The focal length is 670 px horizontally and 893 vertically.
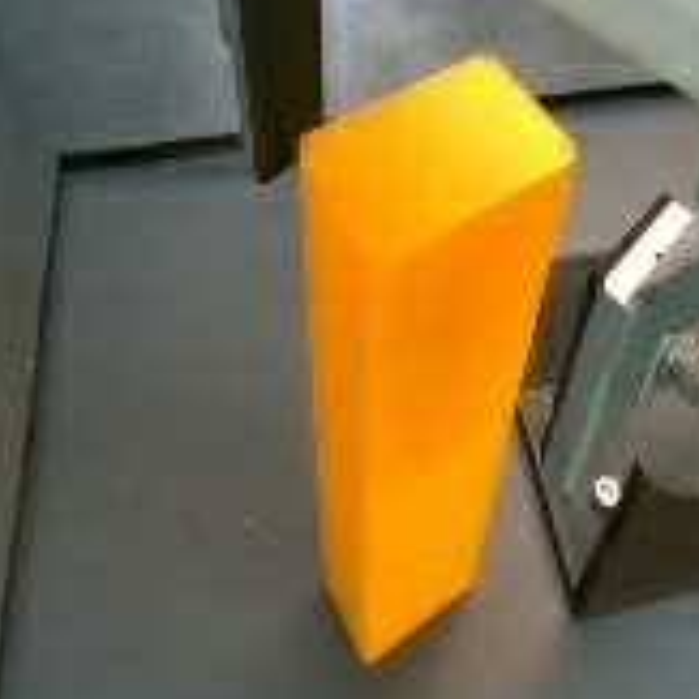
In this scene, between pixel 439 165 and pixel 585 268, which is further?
pixel 585 268

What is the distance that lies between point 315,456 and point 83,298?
131 millimetres

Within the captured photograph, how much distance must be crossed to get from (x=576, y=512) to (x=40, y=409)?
0.227 m

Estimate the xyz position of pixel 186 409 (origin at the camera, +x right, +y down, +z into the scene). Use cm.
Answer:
(-7.0, 2.0, 29.2)

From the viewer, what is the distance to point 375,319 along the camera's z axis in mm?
131

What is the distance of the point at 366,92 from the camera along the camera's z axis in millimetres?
378

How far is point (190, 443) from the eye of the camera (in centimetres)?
28.4

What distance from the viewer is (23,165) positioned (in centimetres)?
34.1

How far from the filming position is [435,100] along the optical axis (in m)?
0.145

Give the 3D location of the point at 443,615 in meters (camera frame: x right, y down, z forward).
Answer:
(0.035, 0.075, 0.246)

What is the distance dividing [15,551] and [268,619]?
0.102 metres

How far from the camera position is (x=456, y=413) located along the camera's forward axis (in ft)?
0.548

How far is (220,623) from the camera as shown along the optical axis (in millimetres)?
245

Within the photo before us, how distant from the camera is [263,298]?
325 mm

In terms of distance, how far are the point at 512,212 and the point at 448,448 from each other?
5.8 centimetres

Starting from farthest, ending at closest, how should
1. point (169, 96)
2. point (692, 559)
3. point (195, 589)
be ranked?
point (169, 96) > point (195, 589) > point (692, 559)

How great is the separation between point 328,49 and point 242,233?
0.093 m

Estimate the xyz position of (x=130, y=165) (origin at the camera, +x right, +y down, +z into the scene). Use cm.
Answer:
(-11.8, -7.4, 37.2)

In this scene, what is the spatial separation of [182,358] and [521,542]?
0.524ft

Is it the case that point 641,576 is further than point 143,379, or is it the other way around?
point 143,379

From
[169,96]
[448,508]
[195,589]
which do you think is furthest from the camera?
[169,96]

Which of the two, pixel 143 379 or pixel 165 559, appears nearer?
pixel 165 559

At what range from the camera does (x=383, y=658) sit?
23.8cm
